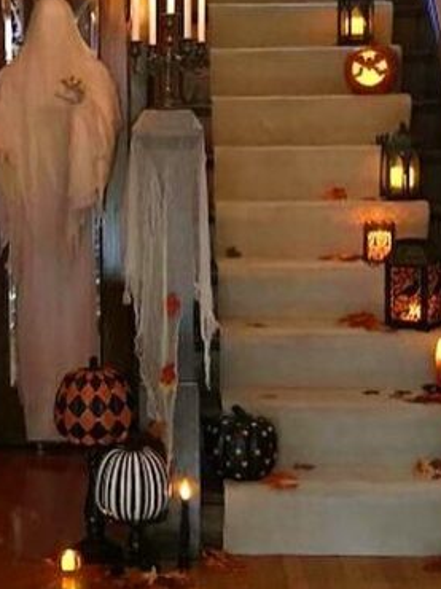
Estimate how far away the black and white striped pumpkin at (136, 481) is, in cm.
416.4
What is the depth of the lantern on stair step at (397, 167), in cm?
541.8
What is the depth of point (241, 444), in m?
4.457
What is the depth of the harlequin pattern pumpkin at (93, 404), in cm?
475.8
